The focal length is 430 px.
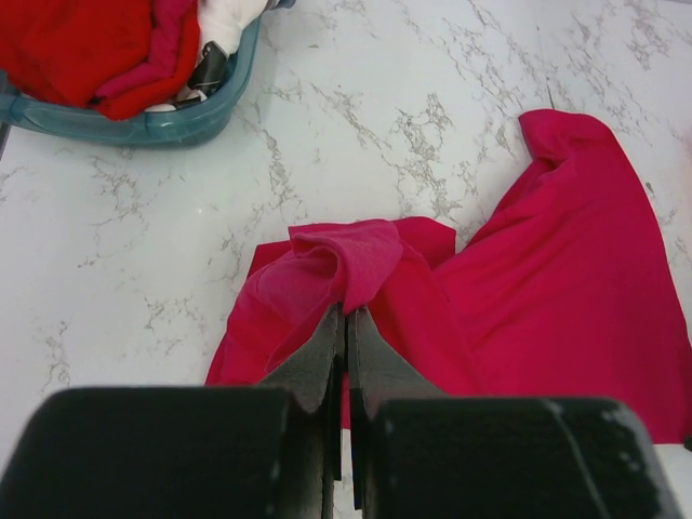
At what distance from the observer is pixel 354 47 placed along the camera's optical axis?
501 mm

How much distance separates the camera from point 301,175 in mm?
437

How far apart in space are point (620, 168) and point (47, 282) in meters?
0.601

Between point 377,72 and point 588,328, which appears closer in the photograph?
point 588,328

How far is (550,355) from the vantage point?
40.6 centimetres

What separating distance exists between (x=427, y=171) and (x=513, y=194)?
0.094 m

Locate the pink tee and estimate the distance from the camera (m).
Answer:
(541,281), 0.420 m

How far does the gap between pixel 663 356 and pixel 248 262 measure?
42.5 centimetres

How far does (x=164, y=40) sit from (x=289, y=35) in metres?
0.198

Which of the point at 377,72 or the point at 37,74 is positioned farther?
the point at 377,72

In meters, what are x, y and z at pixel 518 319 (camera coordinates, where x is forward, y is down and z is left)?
(0.407, 0.056, -0.160)

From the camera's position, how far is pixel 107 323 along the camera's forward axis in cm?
36.5

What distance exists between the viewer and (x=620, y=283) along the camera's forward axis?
0.438 meters

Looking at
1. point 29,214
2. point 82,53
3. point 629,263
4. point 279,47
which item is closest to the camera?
point 82,53

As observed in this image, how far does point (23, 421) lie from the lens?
1.094 feet

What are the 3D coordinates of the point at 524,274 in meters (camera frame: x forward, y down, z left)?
(0.416, 0.013, -0.170)

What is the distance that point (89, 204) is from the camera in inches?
15.58

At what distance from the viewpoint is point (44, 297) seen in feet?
1.196
